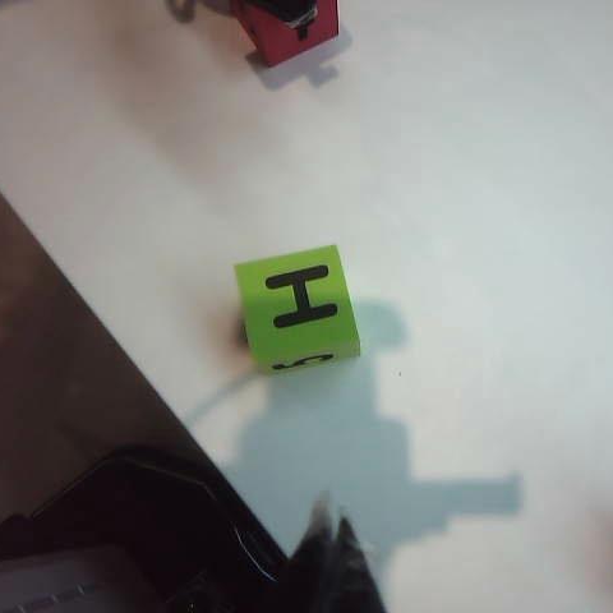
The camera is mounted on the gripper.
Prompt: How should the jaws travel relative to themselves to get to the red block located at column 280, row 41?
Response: Left: 62 millimeters, up: 34 millimeters, forward: 316 millimeters

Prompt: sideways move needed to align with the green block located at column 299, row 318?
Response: Left: 37 millimeters

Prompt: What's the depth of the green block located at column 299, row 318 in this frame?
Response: 275 millimeters

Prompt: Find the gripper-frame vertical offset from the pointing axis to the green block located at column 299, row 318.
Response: Down: 68 millimeters

